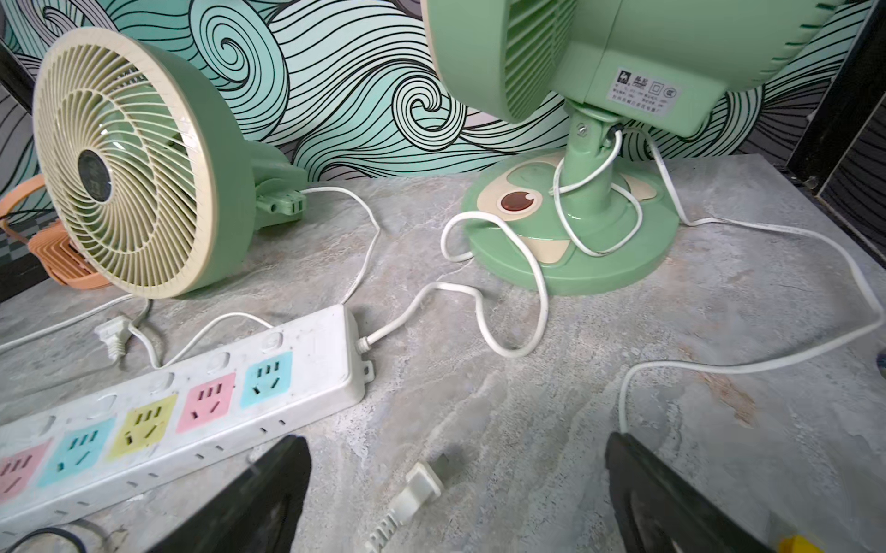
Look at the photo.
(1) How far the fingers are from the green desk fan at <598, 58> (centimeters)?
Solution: My estimate: 23.4 centimeters.
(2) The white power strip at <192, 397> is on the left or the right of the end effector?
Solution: Easy: left.
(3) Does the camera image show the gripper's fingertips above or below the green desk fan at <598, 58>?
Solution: In the camera image, the gripper's fingertips are below the green desk fan at <598, 58>.
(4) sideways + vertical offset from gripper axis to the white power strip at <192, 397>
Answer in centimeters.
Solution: It's 19.8 centimeters left and 9.6 centimeters down.
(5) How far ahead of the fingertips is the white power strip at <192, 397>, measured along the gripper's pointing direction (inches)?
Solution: About 4.2 inches along the axis.
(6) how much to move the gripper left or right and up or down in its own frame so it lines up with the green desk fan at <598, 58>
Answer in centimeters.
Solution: You'd move 9.5 centimeters right and 11.4 centimeters up.
